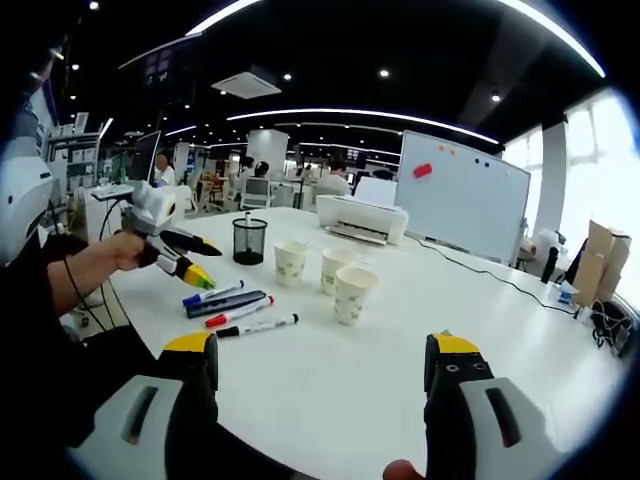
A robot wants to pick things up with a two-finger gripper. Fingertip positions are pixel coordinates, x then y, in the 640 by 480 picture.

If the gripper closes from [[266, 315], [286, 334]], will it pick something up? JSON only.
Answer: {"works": true}

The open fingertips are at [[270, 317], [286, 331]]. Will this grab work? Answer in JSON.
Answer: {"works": true}

